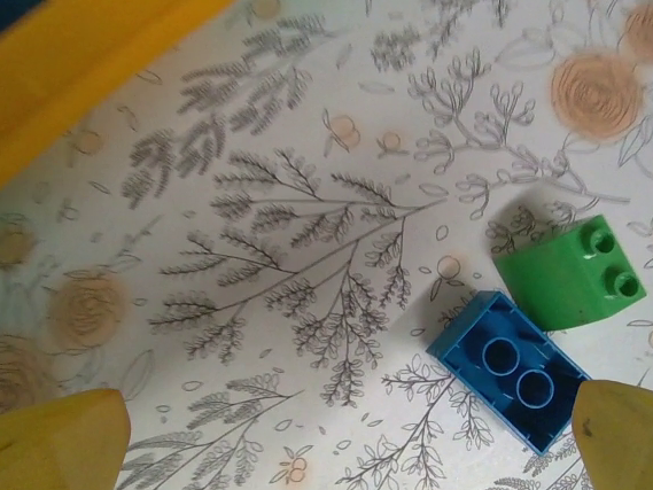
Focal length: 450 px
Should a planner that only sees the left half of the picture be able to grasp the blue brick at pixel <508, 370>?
no

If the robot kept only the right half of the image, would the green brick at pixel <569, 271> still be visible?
yes

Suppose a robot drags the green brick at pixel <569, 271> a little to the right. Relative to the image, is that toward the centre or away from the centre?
away from the centre

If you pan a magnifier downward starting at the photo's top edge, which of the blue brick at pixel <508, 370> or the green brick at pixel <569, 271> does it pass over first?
the green brick

